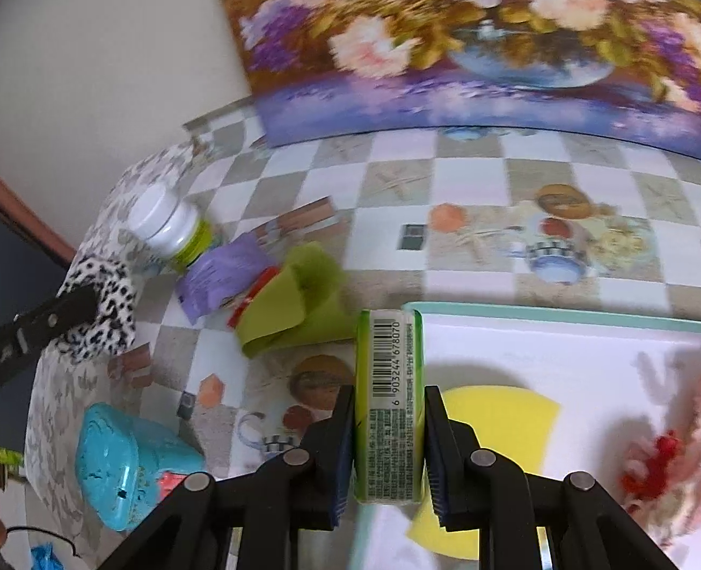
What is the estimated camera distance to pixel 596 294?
188mm

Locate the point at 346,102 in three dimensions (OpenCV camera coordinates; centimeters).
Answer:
(-0.9, -19.9, 32.2)

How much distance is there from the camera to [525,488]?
0.185 ft

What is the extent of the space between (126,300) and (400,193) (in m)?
0.231

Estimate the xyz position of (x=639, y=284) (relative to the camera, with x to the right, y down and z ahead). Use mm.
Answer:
(214, -5, 177)

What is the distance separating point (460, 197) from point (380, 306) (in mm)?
117

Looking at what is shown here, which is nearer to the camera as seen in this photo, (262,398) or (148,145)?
(262,398)

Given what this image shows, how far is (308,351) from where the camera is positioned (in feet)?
0.793

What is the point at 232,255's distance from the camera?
10.91 inches

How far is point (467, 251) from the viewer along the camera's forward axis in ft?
0.776

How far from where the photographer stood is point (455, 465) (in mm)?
71

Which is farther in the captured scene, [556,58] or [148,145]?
[148,145]

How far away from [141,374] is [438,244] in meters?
0.320

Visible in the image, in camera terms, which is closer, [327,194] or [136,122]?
[327,194]

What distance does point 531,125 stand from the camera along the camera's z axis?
27.5 centimetres

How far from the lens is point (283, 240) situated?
11.94 inches

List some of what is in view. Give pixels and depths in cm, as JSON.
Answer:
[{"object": "sponge", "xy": [492, 413], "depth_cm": 15.0}, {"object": "green tissue pack", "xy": [390, 402], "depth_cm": 9.5}, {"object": "cloth", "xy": [293, 305], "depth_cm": 20.9}]

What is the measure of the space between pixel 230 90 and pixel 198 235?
314 millimetres
